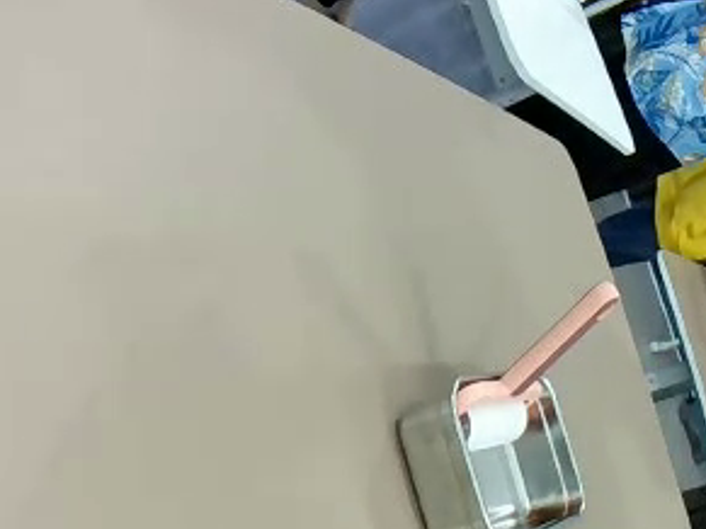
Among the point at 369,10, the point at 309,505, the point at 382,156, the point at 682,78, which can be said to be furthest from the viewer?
the point at 369,10

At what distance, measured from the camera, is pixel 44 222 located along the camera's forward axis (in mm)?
429

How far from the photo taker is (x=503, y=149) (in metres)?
1.009

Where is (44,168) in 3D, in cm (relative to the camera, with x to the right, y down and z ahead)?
(-16.1, -5.3, 44.3)

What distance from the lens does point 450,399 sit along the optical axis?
0.580 meters

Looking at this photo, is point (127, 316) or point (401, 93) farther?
point (401, 93)

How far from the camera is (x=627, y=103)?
6.458ft

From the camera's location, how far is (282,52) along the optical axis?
684 mm

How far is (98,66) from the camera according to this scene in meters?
0.504

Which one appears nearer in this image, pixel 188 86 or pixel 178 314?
pixel 178 314

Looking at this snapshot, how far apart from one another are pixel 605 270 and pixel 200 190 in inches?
30.75

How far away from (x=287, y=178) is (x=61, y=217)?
21.3 centimetres

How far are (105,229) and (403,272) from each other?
11.84 inches

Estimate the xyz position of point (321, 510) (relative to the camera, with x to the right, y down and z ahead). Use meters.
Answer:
(-0.020, 0.147, 0.515)

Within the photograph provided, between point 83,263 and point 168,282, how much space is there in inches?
2.30

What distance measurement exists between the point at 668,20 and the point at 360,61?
4.076 ft

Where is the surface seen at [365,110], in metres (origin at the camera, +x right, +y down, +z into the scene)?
(0.009, -0.134, 0.760)

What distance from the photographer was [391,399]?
623 mm

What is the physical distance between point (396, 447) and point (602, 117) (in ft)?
3.694

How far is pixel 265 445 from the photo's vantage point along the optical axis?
0.500 metres

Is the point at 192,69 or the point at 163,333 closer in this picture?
the point at 163,333

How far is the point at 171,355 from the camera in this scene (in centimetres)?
46.7

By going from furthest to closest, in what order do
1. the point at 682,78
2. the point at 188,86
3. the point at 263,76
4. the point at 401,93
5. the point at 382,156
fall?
the point at 682,78, the point at 401,93, the point at 382,156, the point at 263,76, the point at 188,86
